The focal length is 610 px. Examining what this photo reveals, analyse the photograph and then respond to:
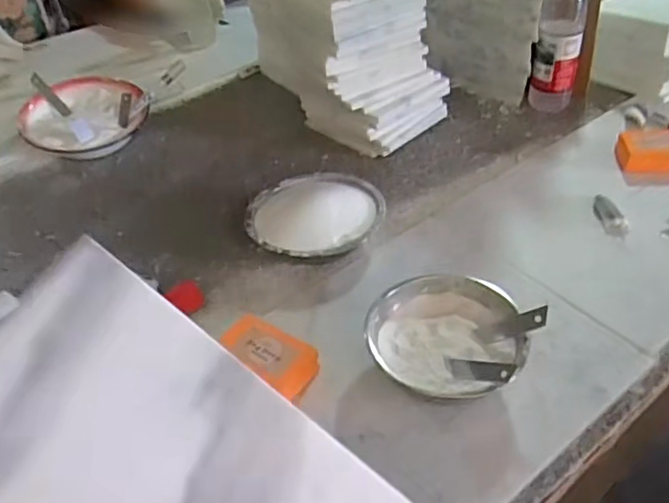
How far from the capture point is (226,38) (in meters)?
1.278

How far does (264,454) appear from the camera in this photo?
0.349m

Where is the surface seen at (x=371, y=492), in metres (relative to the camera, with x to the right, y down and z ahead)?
(0.022, 0.140, 0.359)

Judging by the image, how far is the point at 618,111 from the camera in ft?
3.019

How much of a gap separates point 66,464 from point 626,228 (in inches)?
25.64

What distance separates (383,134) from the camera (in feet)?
2.844

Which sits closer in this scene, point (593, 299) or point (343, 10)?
point (593, 299)

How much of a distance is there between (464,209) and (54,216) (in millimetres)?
552

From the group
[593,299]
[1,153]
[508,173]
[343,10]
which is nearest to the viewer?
[593,299]

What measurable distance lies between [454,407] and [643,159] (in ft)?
1.481

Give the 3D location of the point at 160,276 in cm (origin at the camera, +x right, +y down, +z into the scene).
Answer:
(-21.1, 3.0, 74.3)

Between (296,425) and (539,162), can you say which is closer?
(296,425)

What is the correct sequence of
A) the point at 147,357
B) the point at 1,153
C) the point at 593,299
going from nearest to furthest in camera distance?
1. the point at 147,357
2. the point at 593,299
3. the point at 1,153

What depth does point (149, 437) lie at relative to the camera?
1.096 feet

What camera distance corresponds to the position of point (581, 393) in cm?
56.9

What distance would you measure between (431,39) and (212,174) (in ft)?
1.467

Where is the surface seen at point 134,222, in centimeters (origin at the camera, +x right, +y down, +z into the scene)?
(-26.6, -3.9, 81.8)

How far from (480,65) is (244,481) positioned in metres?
0.823

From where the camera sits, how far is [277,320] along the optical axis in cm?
66.7

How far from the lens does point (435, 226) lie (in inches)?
30.00

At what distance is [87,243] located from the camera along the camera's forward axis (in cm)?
35.2

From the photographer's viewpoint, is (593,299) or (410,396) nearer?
(410,396)

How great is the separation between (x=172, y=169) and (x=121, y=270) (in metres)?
0.590
